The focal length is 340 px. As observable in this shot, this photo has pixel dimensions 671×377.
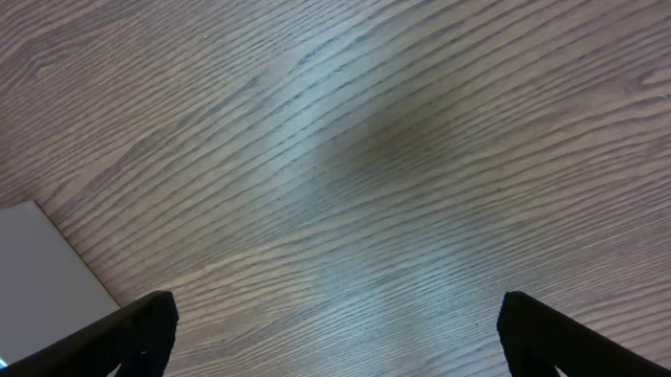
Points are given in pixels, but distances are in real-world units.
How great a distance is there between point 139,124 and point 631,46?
14.21 inches

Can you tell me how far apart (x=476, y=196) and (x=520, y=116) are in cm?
6.6

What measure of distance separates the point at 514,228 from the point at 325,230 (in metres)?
0.151

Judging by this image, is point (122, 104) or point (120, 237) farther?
point (120, 237)

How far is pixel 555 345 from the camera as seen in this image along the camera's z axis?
0.232 feet

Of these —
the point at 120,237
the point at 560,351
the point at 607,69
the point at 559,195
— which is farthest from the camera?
the point at 120,237

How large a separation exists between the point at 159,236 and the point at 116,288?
0.243 feet

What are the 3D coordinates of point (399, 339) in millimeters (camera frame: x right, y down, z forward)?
(61, 138, 305)

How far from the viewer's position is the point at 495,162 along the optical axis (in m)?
0.256

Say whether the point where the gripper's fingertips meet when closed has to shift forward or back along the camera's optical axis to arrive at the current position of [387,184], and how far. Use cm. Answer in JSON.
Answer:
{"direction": "forward", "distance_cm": 17.3}

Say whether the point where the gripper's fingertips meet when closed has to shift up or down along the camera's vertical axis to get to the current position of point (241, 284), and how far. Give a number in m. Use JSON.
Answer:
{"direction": "down", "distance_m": 0.052}

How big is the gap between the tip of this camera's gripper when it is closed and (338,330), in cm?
23.3

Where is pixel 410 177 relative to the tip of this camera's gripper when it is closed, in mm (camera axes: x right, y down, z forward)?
(61, -42, 170)

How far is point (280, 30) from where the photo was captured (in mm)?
242

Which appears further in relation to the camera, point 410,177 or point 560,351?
point 410,177

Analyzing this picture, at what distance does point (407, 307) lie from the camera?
0.971ft

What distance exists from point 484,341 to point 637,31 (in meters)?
0.262

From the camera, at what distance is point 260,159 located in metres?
0.269

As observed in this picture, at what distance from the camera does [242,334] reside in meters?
0.317

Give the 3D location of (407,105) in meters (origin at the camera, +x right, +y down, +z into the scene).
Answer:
(0.055, -0.060, 0.250)

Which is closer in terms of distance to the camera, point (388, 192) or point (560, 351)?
point (560, 351)

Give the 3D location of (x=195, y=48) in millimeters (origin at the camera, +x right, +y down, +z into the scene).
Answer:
(-101, -102, 250)

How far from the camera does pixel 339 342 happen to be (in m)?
0.311

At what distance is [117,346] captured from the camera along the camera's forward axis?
2.83 inches

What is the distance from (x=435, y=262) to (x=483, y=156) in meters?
0.094

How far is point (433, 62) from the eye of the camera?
240mm

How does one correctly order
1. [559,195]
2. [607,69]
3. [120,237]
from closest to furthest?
1. [607,69]
2. [559,195]
3. [120,237]
